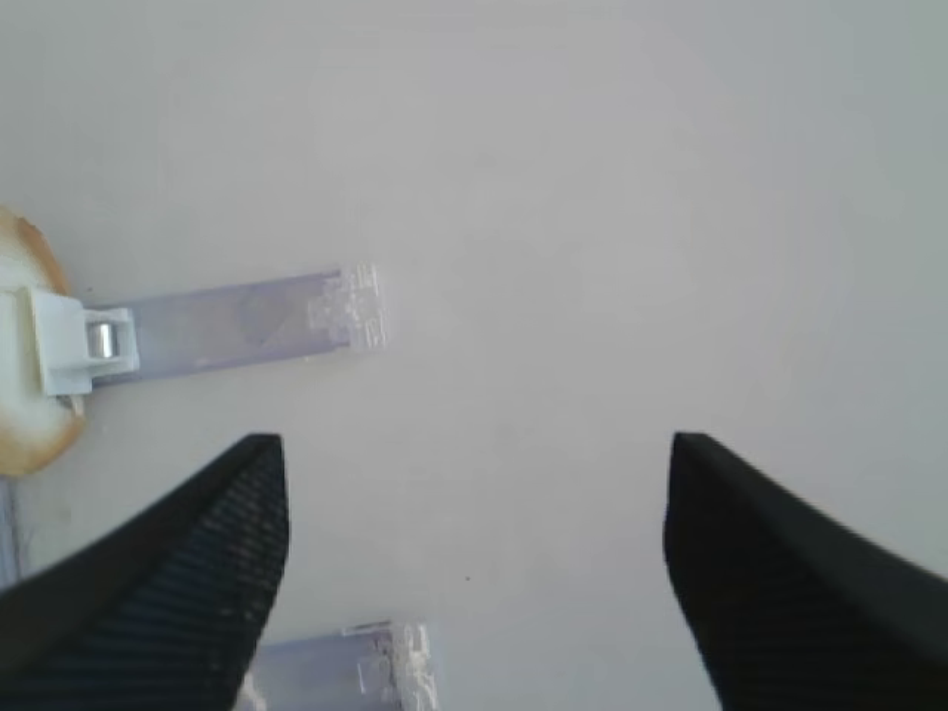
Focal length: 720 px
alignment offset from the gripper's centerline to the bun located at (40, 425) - left by 15.5 cm; down by 5.9 cm
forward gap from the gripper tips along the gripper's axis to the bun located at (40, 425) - 12.7 cm
